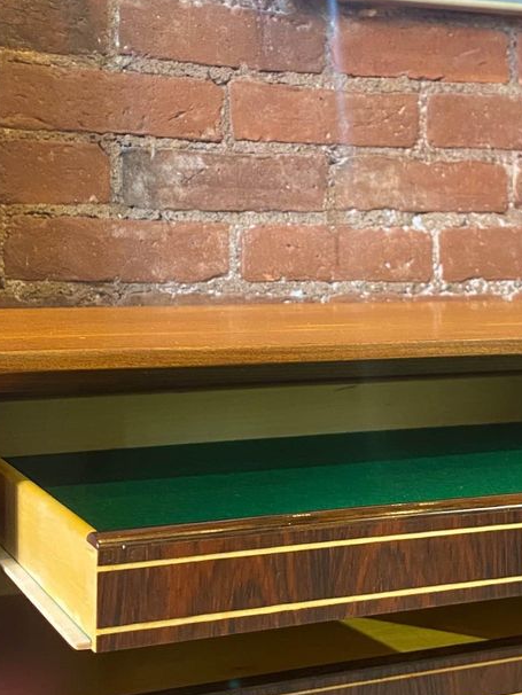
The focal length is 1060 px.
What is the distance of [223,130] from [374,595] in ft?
2.24

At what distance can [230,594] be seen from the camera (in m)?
0.62

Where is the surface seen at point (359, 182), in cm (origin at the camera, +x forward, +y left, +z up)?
(126, -12, 20)

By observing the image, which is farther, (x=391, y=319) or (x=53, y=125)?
(x=53, y=125)

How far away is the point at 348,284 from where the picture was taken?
1.25m

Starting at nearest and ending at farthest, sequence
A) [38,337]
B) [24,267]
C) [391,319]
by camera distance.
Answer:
[38,337] → [391,319] → [24,267]

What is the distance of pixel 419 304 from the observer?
1147 millimetres

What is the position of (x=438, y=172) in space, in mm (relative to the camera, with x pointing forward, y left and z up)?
(1293, -218, 215)

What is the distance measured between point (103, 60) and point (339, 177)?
30 cm

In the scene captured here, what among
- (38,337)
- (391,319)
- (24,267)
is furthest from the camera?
(24,267)

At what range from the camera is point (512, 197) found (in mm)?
1330

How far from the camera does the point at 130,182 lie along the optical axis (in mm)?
1163

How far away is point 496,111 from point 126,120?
1.54 ft

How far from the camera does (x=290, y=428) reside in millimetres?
1151

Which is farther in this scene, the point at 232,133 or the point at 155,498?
the point at 232,133

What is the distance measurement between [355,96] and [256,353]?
68cm

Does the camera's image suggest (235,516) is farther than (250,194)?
No

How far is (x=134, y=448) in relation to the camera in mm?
1026

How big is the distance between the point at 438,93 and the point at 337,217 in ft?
0.67

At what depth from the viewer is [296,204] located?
1.23 meters

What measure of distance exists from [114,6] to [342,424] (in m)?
0.52

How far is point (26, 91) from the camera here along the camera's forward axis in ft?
3.66

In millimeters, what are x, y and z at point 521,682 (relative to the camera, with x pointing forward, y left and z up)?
(774, -191, -246)
